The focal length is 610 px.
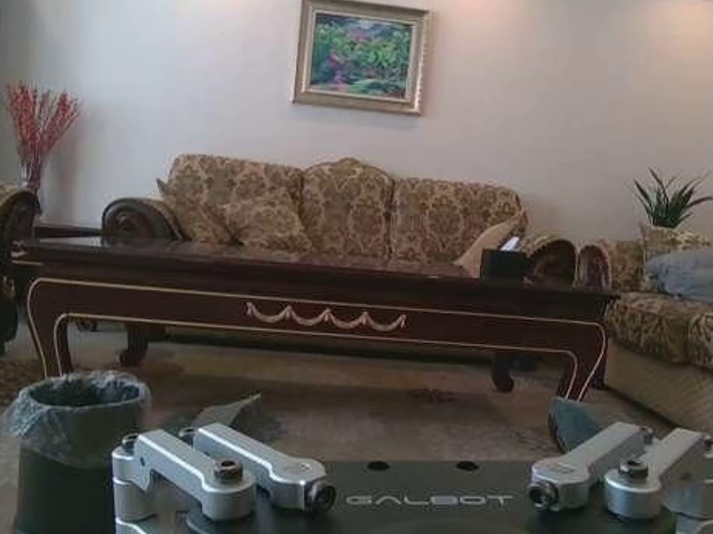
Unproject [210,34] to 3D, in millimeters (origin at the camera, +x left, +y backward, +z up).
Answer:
(876, -3670, 1401)

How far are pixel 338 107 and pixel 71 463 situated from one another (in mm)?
2996

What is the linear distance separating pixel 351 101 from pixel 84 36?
64.08 inches

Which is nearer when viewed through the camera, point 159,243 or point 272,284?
point 272,284

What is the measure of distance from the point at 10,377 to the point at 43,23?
8.077 feet

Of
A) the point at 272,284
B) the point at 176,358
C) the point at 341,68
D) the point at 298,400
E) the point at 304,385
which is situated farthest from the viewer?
the point at 341,68

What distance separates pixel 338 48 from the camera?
3.701 metres

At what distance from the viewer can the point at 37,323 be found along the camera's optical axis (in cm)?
170.5

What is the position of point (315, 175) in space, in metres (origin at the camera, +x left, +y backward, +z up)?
(0.234, -3.526, 0.533)

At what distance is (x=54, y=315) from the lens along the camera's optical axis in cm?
170.4

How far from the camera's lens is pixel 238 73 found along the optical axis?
3.697m

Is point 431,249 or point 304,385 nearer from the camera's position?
point 304,385

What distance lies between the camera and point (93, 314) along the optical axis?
1703 millimetres

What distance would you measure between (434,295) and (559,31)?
2762mm

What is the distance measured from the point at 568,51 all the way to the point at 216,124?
2240mm

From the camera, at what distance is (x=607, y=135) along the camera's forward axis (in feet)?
12.446

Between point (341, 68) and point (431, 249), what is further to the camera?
point (341, 68)

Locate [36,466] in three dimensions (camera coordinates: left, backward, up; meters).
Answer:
(0.568, -1.086, -0.355)

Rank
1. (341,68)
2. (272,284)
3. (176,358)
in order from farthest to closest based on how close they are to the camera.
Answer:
1. (341,68)
2. (176,358)
3. (272,284)

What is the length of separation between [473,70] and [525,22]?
450mm

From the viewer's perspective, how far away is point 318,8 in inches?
144.73

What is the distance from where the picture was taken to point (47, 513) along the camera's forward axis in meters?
1.095

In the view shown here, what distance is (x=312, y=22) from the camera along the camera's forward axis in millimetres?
3681
